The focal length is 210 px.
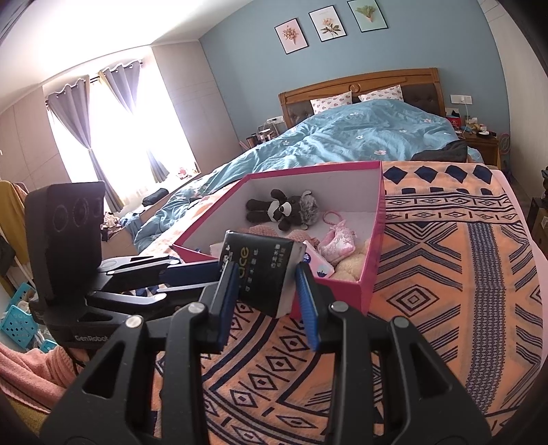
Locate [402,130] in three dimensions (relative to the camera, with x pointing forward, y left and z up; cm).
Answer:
(102.7, -84.5, 52.0)

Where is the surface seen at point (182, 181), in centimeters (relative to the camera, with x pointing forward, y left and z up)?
(248.1, 103.8, 41.4)

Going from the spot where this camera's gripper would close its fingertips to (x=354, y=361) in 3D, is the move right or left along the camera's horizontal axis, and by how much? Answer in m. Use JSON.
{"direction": "right", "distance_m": 0.026}

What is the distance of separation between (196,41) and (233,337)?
3.546m

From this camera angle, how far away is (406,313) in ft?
0.627

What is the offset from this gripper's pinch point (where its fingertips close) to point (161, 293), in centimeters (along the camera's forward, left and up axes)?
(-1.8, 6.5, -1.2)

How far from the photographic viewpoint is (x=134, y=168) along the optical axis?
218.2 cm

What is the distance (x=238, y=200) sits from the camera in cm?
44.7

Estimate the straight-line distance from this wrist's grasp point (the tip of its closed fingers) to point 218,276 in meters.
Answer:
0.048

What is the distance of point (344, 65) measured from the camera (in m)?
1.620

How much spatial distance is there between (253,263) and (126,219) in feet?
7.654

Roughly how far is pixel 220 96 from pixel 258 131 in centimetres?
82.9

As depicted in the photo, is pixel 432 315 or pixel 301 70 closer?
pixel 432 315

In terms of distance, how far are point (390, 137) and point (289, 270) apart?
116.2 centimetres

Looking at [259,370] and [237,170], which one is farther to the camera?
[237,170]

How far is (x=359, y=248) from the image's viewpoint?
0.268 metres

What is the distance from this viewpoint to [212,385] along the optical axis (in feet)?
0.640

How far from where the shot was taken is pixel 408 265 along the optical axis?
24.1cm

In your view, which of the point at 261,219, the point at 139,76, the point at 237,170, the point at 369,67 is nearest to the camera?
the point at 261,219

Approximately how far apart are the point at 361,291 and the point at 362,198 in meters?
0.243

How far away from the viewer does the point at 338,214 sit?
395 millimetres

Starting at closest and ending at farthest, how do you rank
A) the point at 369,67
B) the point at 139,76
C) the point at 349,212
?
the point at 349,212
the point at 369,67
the point at 139,76

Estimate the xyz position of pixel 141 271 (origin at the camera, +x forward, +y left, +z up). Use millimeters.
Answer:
(152, 104, -48)

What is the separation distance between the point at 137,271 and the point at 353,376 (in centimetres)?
17.1

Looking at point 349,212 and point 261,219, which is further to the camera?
point 261,219

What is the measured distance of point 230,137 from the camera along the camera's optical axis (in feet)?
9.554

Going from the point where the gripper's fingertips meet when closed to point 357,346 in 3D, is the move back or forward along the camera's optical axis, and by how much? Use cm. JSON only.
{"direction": "back", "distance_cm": 7.5}
